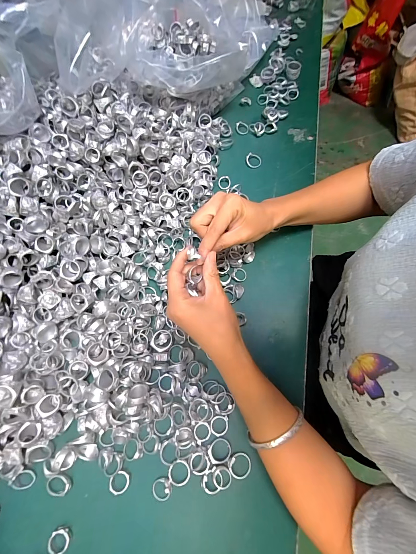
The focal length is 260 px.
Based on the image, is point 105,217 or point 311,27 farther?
point 311,27

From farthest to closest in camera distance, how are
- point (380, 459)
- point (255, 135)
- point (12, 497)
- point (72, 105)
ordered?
1. point (255, 135)
2. point (72, 105)
3. point (12, 497)
4. point (380, 459)

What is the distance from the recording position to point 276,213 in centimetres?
32.7

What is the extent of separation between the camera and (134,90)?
0.48 metres

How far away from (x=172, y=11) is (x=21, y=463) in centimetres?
72.3

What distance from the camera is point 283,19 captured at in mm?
572

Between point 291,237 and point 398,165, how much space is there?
0.513 feet

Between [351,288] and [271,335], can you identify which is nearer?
[351,288]

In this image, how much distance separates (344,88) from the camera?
1.44 m

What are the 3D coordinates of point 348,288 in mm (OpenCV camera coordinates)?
(150, 11, 272)

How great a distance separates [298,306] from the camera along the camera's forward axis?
366 mm

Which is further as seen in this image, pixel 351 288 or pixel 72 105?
pixel 72 105

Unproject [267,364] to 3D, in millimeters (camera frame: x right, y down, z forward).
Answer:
(79, 112, 338)

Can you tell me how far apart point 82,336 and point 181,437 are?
0.18 m

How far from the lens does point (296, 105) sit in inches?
19.22

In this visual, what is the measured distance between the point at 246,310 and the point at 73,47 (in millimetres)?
566

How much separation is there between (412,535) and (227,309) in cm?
22.2

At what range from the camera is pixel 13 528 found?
0.986 ft

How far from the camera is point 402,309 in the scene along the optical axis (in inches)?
8.49

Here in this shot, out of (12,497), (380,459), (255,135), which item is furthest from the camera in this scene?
(255,135)

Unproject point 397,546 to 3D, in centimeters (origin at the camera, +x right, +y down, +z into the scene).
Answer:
(14.5, 20.5, 19.6)

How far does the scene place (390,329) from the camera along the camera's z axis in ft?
0.70

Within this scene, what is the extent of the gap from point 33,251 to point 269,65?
0.55 meters
